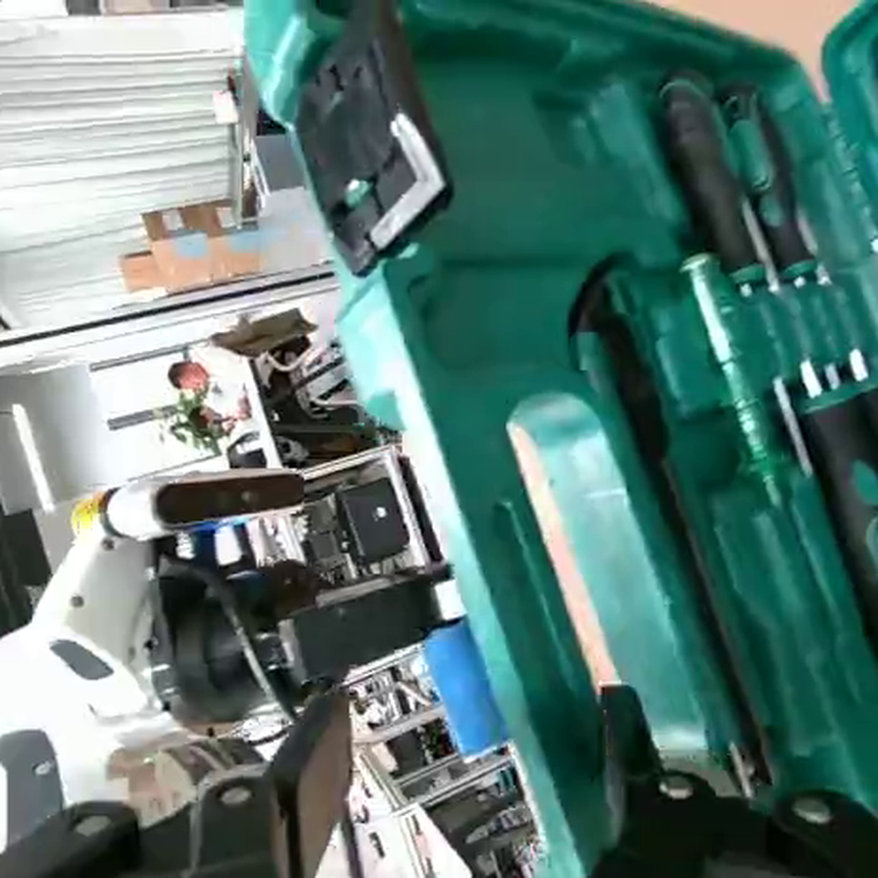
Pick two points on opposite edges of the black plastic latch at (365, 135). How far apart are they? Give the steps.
Physical size ≈ 4.6 cm
Edges: (337, 41), (399, 245)
Size in pixels = √((399 − 337)² + (245 − 41)²) = 213 px
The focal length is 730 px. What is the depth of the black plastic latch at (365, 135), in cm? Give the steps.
Depth = focal length × physical size ÷ size in pixels = 730 × 4.6 ÷ 213 = 15.8 cm
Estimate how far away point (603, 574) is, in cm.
19.5
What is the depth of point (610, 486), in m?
0.19
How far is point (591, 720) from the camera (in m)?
0.16
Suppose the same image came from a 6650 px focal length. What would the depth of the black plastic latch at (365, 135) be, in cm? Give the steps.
Depth = focal length × physical size ÷ size in pixels = 6650 × 4.6 ÷ 213 = 143.6 cm
